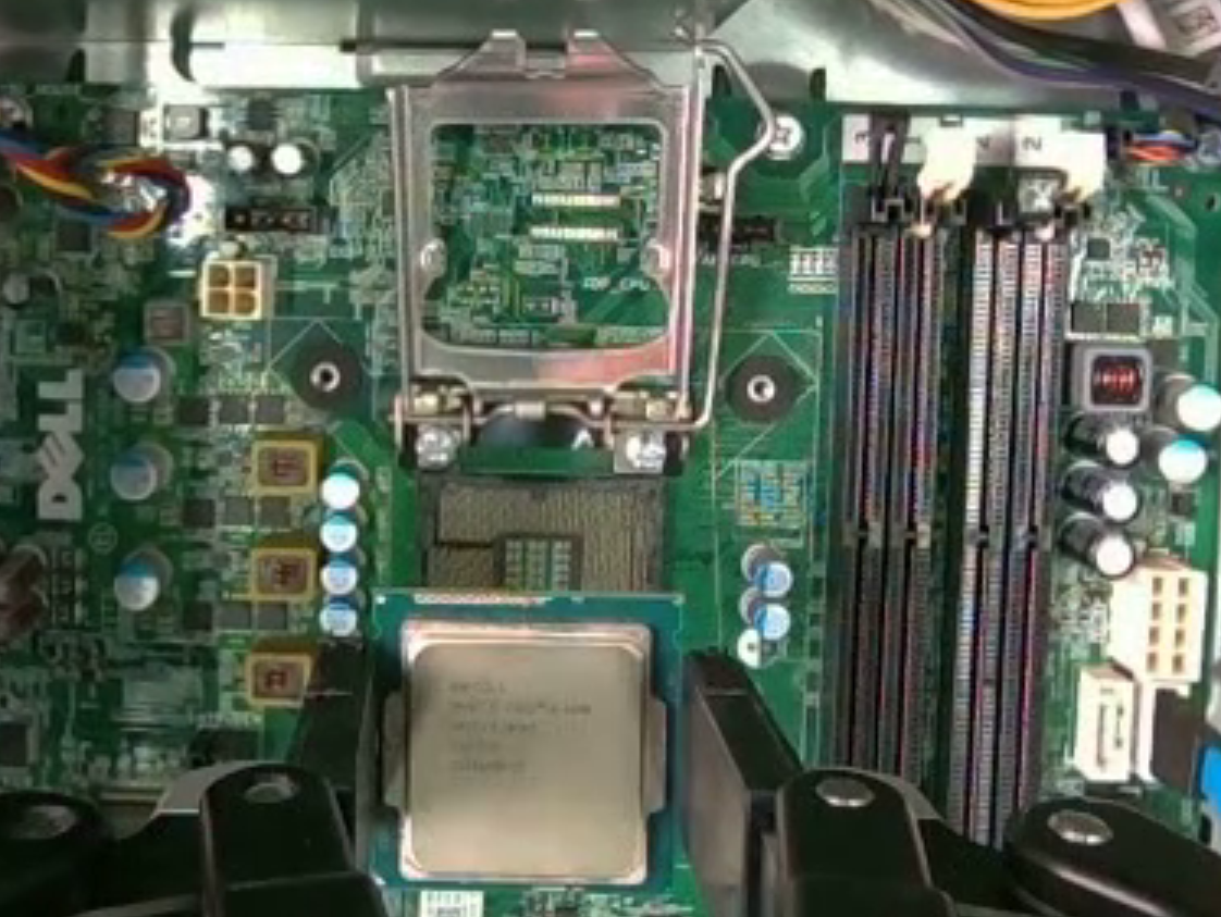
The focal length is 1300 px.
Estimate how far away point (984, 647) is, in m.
0.219
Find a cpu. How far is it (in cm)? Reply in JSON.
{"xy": [523, 748], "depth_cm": 15.5}
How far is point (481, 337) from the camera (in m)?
0.223
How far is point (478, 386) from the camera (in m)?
0.220
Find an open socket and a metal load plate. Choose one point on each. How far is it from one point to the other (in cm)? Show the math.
Open socket: pixel (537, 527), depth ≈ 22.2 cm
Metal load plate: pixel (553, 249), depth ≈ 22.2 cm
Offset across the image ≈ 4.8 cm
Depth offset = 22.2 - 22.2 = 0.0 cm
Total distance = √(offset across the image² + depth offset²) = √(4.8² + 0.0²) = 4.8 cm
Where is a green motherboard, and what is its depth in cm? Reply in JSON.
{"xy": [63, 429], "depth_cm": 22.5}
